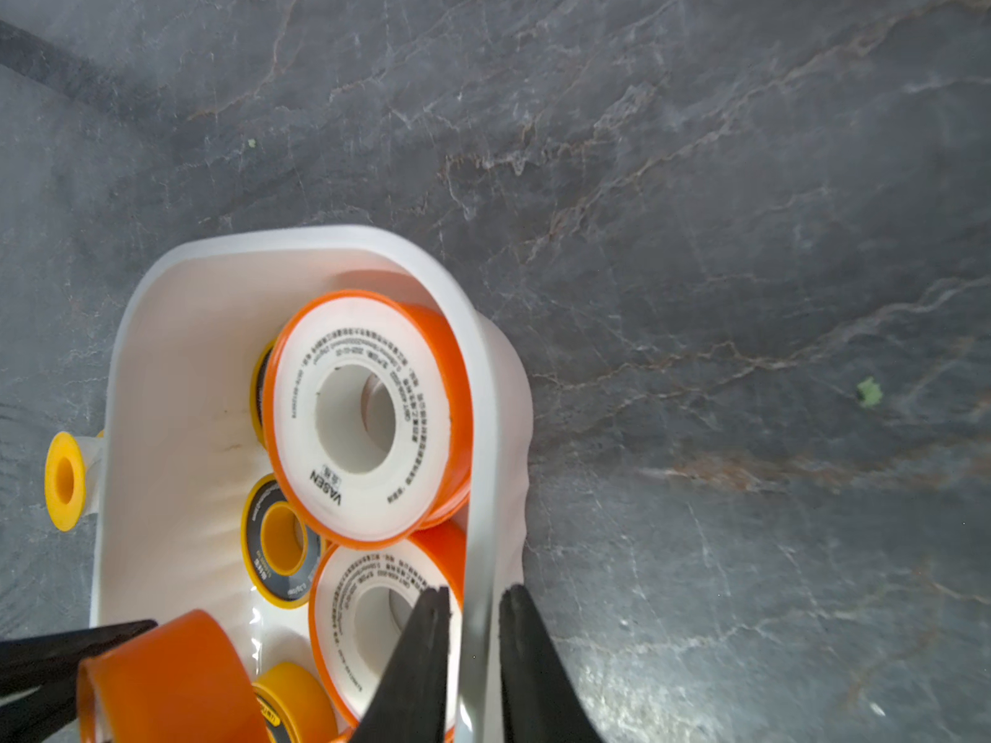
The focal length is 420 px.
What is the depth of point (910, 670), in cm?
10.8
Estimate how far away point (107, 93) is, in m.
0.30
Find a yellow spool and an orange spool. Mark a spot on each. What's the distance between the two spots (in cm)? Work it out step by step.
Yellow spool: at (293, 700), depth ≈ 18.1 cm
Orange spool: at (318, 488), depth ≈ 13.2 cm
Gap across the image ≈ 10.3 cm
Depth gap = 18.1 - 13.2 = 4.9 cm
Straight-line distance = sqrt(gap across the image^2 + depth gap^2) = sqrt(10.3^2 + 4.9^2) = 11.4 cm
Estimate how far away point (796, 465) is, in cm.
11.9
